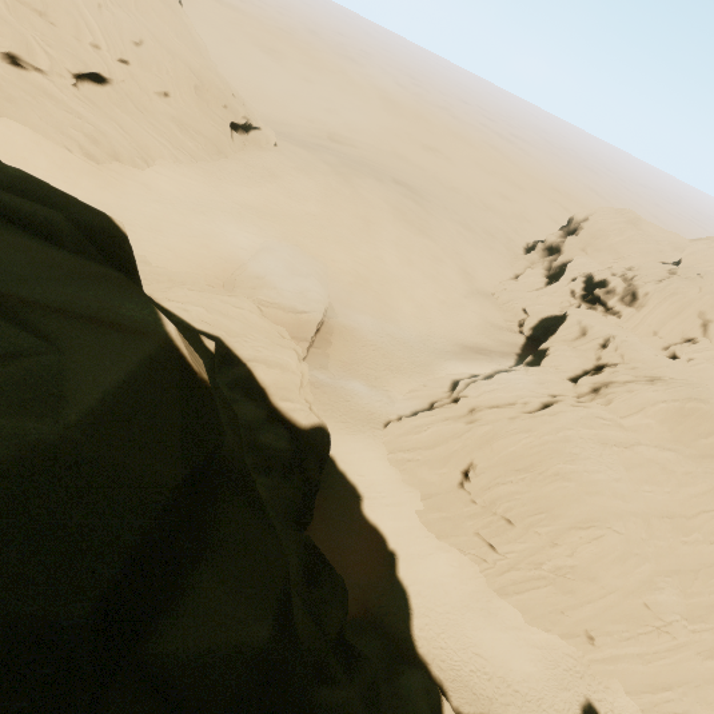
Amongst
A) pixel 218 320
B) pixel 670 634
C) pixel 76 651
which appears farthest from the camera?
pixel 670 634

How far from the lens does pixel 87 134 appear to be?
39.8 meters

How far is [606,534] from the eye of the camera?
2580 centimetres

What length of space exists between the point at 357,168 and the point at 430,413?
1842 inches

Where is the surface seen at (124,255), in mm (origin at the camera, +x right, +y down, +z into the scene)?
(-2492, -1081, 4863)

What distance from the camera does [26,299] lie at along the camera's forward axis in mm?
2658

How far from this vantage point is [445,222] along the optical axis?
7166 cm

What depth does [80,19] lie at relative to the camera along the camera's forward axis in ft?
126

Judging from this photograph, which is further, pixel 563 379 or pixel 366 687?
pixel 563 379

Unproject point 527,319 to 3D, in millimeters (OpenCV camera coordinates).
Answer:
(22846, -4879, 55831)

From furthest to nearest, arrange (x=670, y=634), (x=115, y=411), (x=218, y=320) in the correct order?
(x=670, y=634), (x=218, y=320), (x=115, y=411)

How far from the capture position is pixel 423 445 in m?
32.3

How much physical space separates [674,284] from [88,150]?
5831 centimetres

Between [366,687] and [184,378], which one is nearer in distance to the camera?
[184,378]

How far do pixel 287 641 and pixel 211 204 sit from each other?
1798 inches

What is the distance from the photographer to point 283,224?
1815 inches

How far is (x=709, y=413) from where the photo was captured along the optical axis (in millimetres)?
30047

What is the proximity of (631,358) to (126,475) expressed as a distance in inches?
1750

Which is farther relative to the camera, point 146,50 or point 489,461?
point 146,50

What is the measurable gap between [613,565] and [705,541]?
900cm

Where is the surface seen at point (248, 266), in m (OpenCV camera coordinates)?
(-8.95, -7.52, 37.07)

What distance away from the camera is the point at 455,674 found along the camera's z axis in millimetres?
25541

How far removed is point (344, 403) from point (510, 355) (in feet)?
72.9
